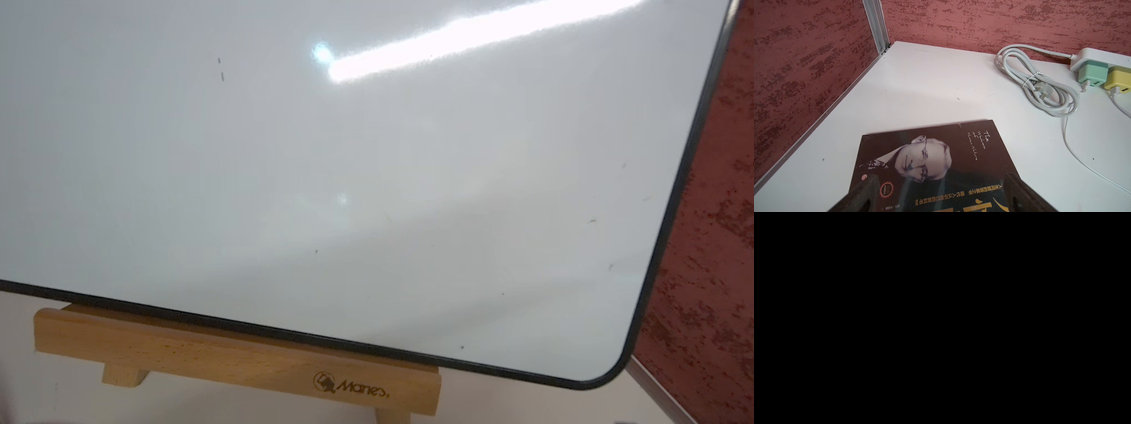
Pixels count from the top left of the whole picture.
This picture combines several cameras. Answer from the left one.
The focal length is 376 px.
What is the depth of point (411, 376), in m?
0.185
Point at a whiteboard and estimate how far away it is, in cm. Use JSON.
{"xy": [304, 109], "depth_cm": 16.9}
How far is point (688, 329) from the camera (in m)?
0.298
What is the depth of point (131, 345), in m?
0.175
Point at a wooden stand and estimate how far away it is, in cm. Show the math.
Position in the image: (225, 353)
Endpoints: (34, 334), (438, 403)
Apparent size = √((438 - 34)² + (403 - 334)²) = 410 px
True size ≈ 19.1 cm
Depth = focal length · true size / apparent size = 376 · 19.1 / 410 = 17.5 cm
